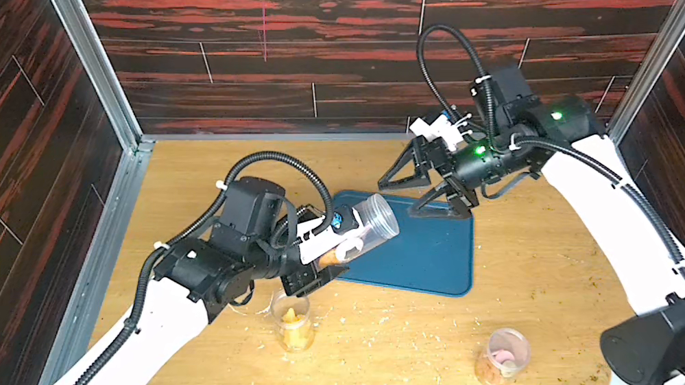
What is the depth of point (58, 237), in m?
0.958
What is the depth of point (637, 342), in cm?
49.0
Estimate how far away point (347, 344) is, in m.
0.903
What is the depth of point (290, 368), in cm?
87.8
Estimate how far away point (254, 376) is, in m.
0.868
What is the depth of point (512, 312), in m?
0.947
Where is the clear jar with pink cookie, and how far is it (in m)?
(506, 358), 0.837 m
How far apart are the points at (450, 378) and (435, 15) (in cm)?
67.9
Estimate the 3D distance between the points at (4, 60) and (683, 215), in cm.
126.8
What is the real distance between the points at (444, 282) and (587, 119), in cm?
50.1
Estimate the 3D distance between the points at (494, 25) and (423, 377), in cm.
68.8
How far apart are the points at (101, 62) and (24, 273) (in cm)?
46.4
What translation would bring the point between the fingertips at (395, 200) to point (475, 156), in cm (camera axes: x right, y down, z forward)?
9.5, -5.8, -7.4
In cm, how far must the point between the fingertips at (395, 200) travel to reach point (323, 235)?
13.6
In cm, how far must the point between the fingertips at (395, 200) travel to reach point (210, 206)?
26.0
